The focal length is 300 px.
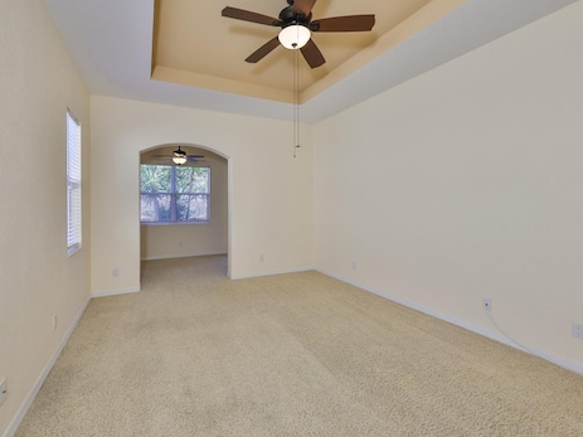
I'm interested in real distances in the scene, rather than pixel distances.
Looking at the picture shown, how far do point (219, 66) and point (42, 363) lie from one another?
333 centimetres

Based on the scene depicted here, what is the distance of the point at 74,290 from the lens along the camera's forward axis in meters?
3.22

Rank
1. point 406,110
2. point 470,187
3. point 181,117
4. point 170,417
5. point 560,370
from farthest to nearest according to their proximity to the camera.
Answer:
point 181,117 > point 406,110 > point 470,187 > point 560,370 > point 170,417

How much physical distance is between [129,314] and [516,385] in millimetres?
3703

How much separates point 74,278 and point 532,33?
192 inches

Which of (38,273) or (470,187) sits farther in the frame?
(470,187)

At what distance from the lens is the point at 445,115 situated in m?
3.20

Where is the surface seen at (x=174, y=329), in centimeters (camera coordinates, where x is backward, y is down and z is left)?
(-313, 111, 119)

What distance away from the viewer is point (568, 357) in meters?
2.40

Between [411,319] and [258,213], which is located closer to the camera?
[411,319]

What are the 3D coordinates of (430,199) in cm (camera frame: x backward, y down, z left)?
(-344, -23, -159)

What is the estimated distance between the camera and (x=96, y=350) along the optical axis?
268 cm

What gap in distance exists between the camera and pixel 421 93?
3441 millimetres

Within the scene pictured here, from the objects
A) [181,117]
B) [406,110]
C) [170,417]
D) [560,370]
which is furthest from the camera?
[181,117]

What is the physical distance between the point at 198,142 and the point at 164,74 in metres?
1.22

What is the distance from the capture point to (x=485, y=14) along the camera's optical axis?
2.29 metres

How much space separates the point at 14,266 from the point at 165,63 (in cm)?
278

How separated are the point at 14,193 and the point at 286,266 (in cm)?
418

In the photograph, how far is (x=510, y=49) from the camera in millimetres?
2571

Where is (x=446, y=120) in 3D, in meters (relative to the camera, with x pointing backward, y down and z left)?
(-3.19, -1.08, -1.68)

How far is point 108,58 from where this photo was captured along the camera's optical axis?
2979 millimetres

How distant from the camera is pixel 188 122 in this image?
4.59 metres

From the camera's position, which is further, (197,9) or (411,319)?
(411,319)
